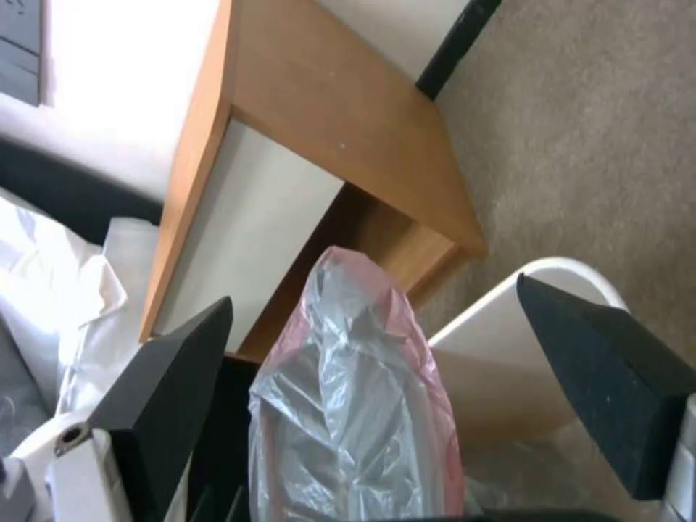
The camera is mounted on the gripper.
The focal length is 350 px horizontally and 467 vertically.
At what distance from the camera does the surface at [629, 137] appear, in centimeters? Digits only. 44.5
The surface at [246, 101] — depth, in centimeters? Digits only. 36.4
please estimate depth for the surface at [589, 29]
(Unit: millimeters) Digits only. 513
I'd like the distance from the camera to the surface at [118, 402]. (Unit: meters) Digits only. 0.077
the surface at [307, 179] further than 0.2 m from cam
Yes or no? Yes
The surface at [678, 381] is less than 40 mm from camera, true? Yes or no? No
